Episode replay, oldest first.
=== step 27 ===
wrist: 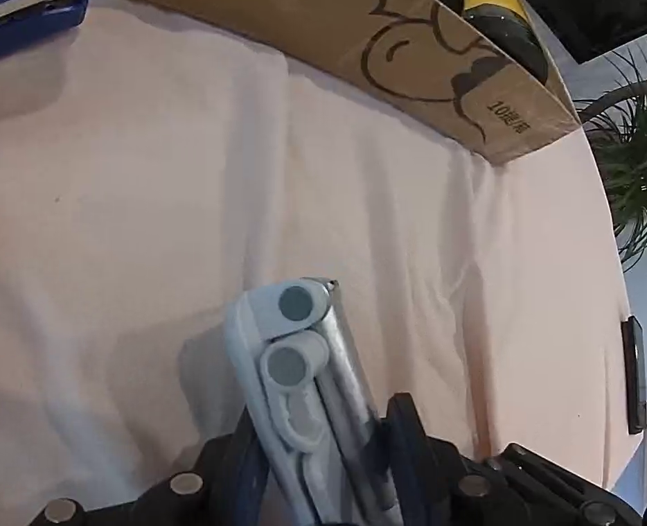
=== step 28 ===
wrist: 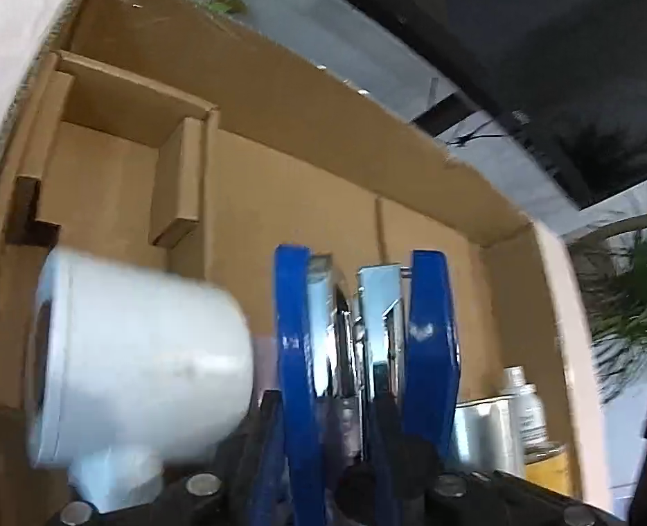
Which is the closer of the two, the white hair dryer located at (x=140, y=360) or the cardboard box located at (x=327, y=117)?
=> white hair dryer
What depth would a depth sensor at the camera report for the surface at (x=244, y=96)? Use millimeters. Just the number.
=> 248
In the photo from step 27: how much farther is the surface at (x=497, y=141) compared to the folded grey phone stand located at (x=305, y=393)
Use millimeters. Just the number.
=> 166
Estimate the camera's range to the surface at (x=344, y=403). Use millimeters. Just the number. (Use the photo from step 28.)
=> 118
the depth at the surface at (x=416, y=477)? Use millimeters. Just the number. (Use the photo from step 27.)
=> 81
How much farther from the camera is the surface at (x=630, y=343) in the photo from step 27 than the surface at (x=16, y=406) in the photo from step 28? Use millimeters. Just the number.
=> 331
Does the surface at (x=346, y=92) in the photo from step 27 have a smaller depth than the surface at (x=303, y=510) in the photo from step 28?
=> No.
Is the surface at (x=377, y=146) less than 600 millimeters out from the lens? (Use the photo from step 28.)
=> Yes.
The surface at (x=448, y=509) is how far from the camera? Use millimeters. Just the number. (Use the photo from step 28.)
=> 67
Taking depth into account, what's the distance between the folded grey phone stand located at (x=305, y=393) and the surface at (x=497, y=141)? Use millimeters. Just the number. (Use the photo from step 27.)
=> 235
